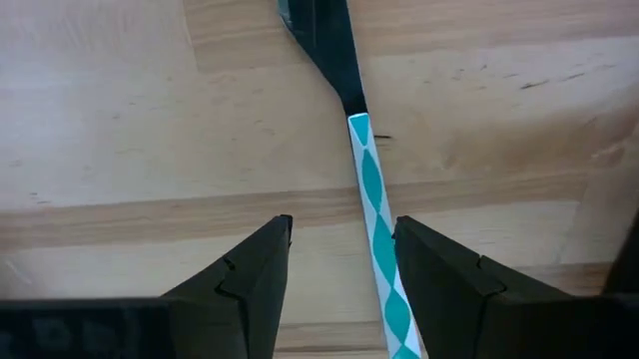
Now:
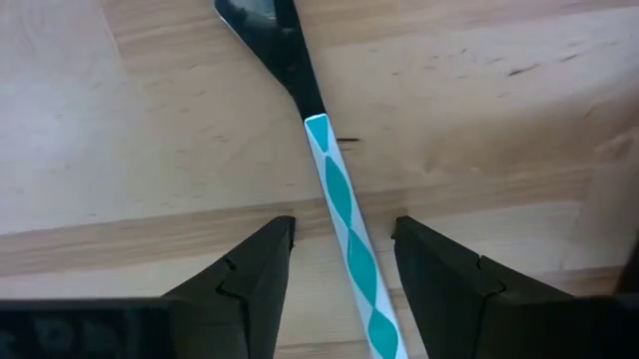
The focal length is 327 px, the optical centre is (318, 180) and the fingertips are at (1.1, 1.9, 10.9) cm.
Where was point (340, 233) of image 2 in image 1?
[369, 219]
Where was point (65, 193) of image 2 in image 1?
[125, 173]
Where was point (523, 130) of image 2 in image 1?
[532, 136]
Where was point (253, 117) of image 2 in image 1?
[301, 112]
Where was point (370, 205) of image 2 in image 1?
[397, 196]
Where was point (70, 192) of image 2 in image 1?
[130, 173]
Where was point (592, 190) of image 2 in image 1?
[589, 192]
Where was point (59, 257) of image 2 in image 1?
[111, 231]
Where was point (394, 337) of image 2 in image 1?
[407, 319]
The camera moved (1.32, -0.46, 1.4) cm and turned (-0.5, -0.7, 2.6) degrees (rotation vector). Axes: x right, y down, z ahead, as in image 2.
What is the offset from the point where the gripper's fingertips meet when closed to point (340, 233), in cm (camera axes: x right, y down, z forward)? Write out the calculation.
Match in image 1: (369, 219)
Lens distortion: small
With the camera's turn undone = (369, 219) rotated by (0.5, 0.7, -2.6) degrees = (375, 214)
Parallax in x = 375 - 340 = 35 px
Pixels from centre = 375 - 318 = 57 px
Depth = (focal length * move right - pixels from centre * move ahead) / parallax = (327 * 1.32 - 57 * 1.4) / 35 = (431.64 - 79.8) / 35 = 351.84 / 35 = 10.1 cm
Right of the camera = (x - centre x) * depth / focal length = (340 - 318) * 10.1 / 327 = 0.7 cm
Down from the camera = (y - centre y) * depth / focal length = (233 - 180) * 10.1 / 327 = 1.6 cm
Offset = (right, down, depth) - fingertips = (0.7, 1.6, 10.1) - (1.1, 1.9, 10.9) = (-0.4, -0.3, -0.8) cm
If I closed now, would that point be between the fingertips? yes
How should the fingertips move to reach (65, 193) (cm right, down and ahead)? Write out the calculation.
Match in image 1: (125, 173)
Lens distortion: small
With the camera's turn undone = (125, 173) rotated by (0.5, 0.7, -2.6) degrees = (130, 179)
Parallax in x = 130 - 65 = 65 px
Pixels from centre = 130 - 318 = -188 px
Depth = (focal length * move right - pixels from centre * move ahead) / parallax = (327 * 1.32 - (-188) * 1.4) / 65 = (431.64 - (-263.2)) / 65 = 694.84 / 65 = 10.7 cm
Right of the camera = (x - centre x) * depth / focal length = (65 - 318) * 10.7 / 327 = -8.3 cm
Down from the camera = (y - centre y) * depth / focal length = (193 - 180) * 10.7 / 327 = 0.4 cm
Offset = (right, down, depth) - fingertips = (-8.3, 0.4, 10.7) - (1.1, 1.9, 10.9) = (-9.4, -1.5, -0.2) cm
If I closed now, would that point be between the fingertips? no
